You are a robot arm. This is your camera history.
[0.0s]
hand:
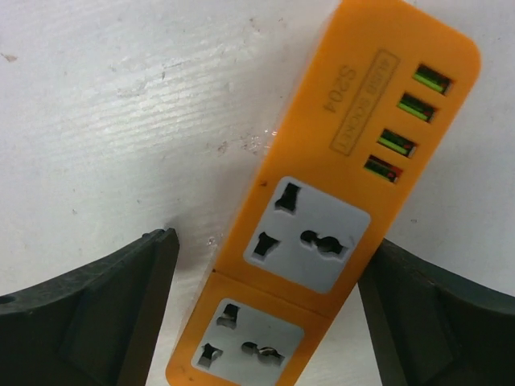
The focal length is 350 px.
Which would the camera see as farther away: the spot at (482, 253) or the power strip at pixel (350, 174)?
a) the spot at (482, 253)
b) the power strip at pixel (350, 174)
a)
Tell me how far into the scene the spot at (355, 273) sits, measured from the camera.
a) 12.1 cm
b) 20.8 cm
a)
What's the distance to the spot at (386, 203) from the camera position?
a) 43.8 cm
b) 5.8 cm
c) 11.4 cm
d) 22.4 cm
c)
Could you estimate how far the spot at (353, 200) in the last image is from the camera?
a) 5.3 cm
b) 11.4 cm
b)
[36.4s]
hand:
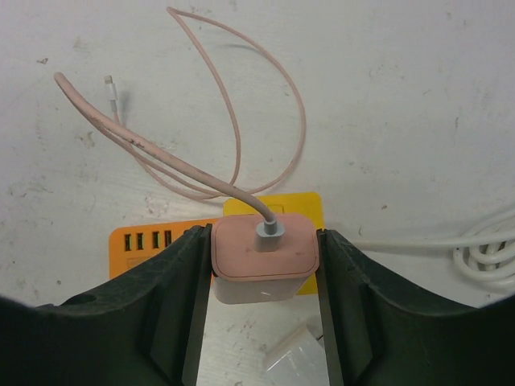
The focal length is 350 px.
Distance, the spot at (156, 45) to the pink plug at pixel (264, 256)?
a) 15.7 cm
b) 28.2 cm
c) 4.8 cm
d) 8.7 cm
b)
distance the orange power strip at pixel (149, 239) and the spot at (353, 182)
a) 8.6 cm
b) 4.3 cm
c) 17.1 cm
c)
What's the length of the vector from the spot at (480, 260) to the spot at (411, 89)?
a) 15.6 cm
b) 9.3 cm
a)
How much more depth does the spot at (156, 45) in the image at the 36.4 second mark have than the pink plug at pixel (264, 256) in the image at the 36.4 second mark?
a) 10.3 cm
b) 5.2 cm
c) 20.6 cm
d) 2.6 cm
c)
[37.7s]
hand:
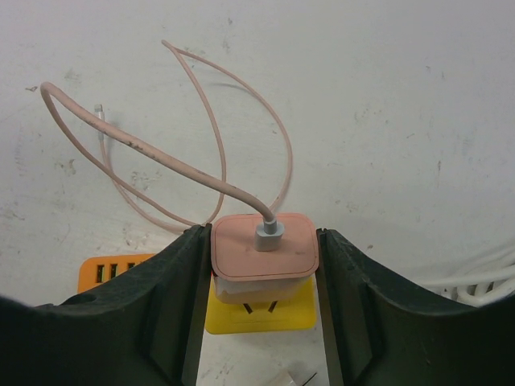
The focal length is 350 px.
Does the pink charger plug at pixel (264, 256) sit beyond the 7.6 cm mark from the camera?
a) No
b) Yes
b)
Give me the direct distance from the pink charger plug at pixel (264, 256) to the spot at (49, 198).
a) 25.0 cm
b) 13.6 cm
a)
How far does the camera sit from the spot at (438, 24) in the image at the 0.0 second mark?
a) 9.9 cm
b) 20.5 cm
a)
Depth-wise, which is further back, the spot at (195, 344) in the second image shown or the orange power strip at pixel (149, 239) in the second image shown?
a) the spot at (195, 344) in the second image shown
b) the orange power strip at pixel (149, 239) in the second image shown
b)
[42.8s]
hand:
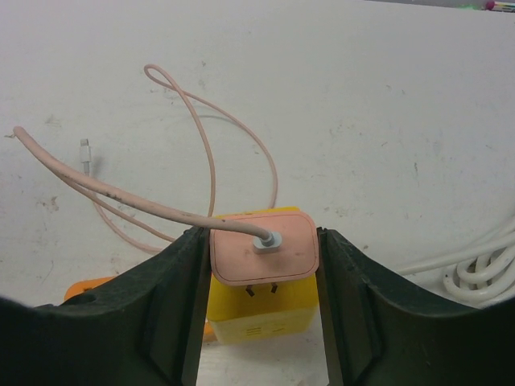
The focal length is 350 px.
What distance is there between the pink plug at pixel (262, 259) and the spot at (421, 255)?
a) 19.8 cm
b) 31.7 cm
a)
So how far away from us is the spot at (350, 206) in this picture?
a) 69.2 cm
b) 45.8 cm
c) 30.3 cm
c)
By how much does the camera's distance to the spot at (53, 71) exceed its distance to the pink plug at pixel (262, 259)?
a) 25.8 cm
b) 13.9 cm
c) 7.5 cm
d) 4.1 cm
a)
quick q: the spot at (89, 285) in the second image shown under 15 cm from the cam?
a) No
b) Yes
a)
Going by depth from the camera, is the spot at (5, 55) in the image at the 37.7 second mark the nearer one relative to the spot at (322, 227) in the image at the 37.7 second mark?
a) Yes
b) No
b)
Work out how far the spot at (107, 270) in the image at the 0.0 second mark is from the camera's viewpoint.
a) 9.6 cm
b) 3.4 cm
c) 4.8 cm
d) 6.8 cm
a)
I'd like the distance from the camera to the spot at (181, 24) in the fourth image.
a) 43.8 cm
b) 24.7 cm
a)
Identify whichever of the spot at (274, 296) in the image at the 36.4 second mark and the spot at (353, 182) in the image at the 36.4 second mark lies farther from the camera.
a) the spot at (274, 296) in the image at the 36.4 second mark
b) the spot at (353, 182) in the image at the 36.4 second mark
b)
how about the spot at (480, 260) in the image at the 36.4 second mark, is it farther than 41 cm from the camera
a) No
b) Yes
a)
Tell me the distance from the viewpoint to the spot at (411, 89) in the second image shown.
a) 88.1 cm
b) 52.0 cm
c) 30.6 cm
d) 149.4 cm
c)
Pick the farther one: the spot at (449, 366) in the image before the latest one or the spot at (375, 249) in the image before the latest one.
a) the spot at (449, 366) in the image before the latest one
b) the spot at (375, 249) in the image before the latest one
b)
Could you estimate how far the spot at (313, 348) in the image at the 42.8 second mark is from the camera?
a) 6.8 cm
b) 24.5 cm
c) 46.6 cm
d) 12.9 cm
b)
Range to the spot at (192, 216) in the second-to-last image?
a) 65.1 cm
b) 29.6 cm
b)
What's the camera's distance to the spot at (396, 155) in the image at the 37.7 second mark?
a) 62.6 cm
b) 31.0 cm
b)
